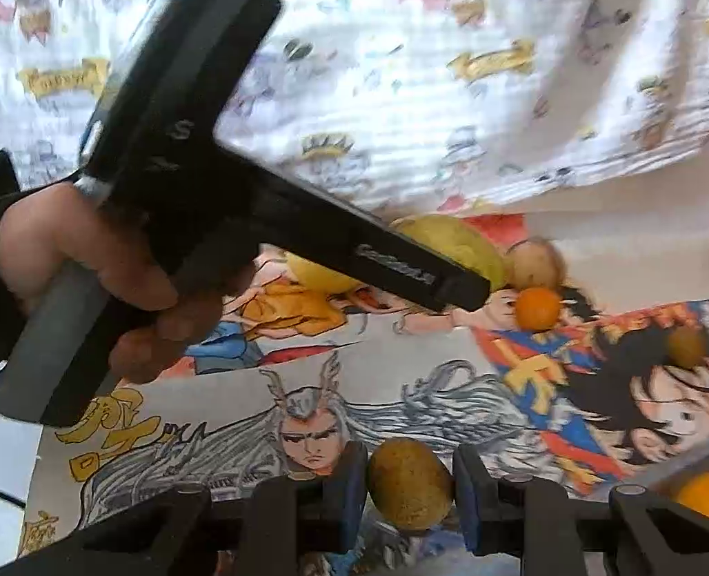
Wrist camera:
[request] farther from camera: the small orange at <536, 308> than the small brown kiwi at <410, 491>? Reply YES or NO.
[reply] YES
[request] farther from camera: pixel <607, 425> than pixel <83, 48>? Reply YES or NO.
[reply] NO
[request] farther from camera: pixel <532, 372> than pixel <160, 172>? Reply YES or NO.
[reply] YES
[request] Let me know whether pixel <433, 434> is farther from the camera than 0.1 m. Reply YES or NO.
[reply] YES
